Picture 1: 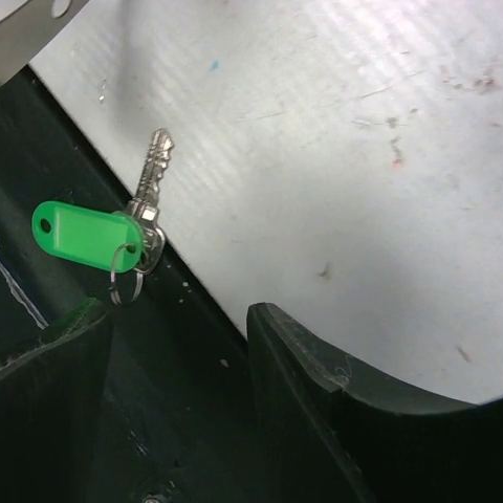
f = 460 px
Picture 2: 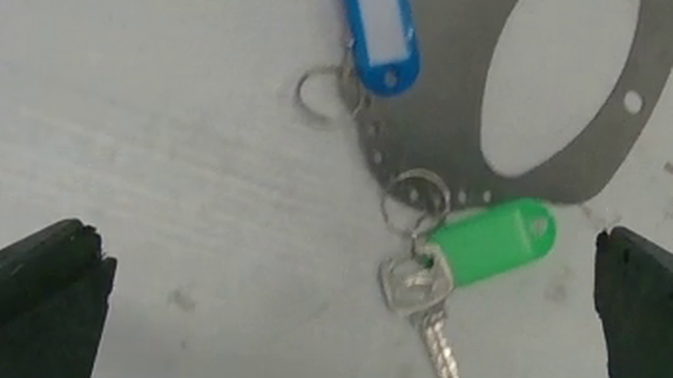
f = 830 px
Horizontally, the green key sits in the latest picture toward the right.
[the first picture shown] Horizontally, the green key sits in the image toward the left.
